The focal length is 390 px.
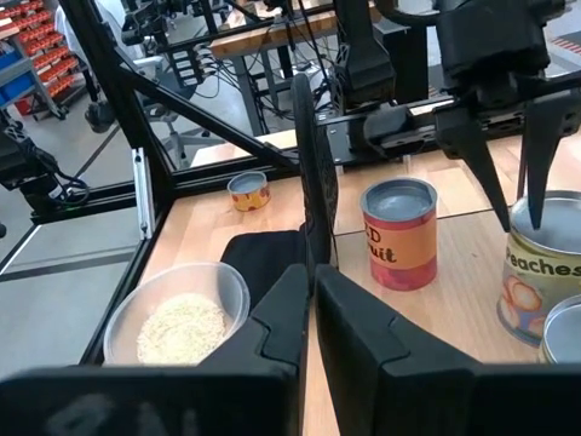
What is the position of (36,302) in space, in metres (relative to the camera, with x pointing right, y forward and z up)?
(-1.284, 1.933, -0.426)

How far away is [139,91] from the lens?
59.9 centimetres

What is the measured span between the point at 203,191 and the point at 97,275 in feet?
5.206

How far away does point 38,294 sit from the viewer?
6.492 ft

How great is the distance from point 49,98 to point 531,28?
527.0cm

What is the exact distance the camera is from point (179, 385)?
33 millimetres

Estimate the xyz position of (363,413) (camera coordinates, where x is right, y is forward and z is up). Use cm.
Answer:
(1.3, 7.2, -3.6)

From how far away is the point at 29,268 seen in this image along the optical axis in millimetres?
2193

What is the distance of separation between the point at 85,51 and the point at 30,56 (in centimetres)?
501.6

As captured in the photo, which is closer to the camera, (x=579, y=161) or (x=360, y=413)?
(x=360, y=413)

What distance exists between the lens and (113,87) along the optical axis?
1.938ft

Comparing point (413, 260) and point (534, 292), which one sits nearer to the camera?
point (534, 292)

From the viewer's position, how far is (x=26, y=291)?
6.641 feet

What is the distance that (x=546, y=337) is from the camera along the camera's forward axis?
20.4 cm

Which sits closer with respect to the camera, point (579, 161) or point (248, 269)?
point (248, 269)

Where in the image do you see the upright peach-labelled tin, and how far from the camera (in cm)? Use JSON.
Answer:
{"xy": [567, 262], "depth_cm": 24.9}

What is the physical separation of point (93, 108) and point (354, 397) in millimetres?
2851

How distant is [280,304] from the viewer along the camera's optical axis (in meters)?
0.077
